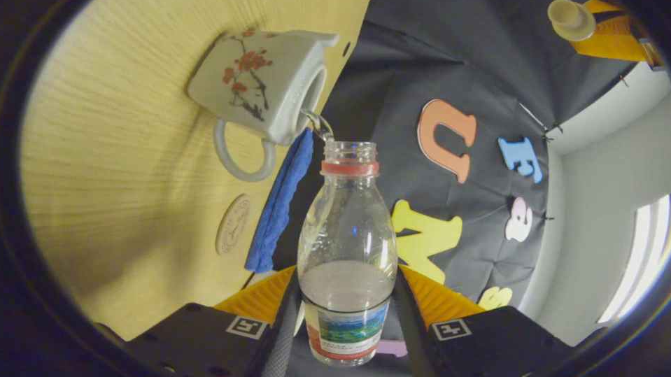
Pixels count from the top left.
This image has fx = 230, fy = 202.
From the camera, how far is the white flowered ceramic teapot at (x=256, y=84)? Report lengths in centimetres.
Depth: 6.9cm.

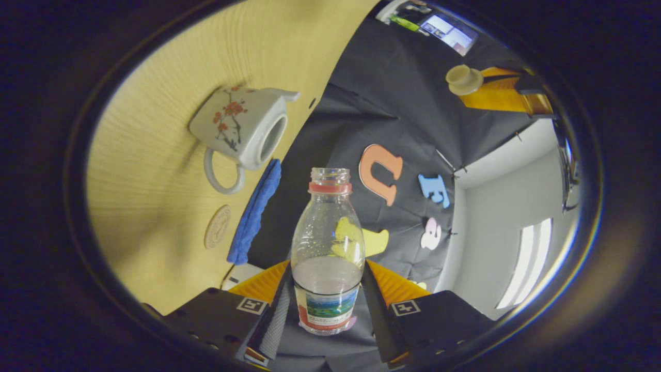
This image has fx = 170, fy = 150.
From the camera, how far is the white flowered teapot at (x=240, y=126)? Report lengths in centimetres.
Depth: 6.9cm.

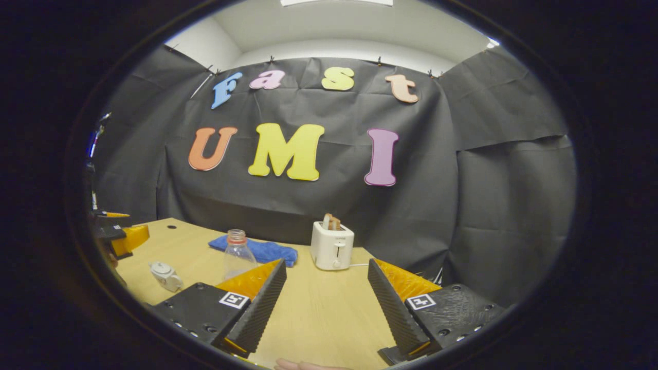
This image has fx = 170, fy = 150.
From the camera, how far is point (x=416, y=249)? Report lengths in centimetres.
Depth: 66.1cm.

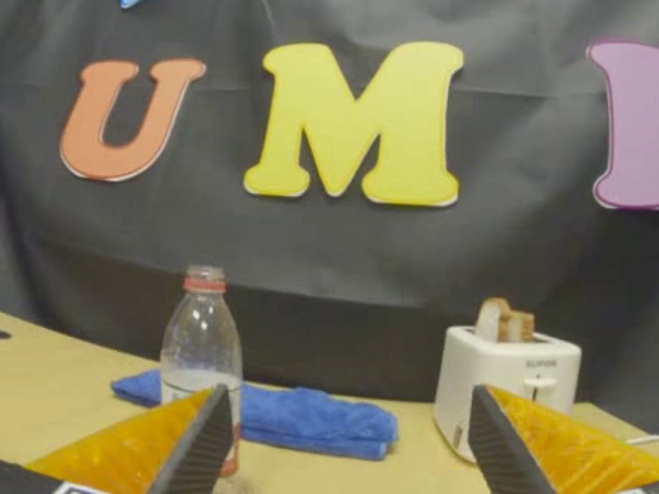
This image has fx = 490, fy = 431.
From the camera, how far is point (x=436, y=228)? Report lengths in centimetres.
Depth: 71.8cm.

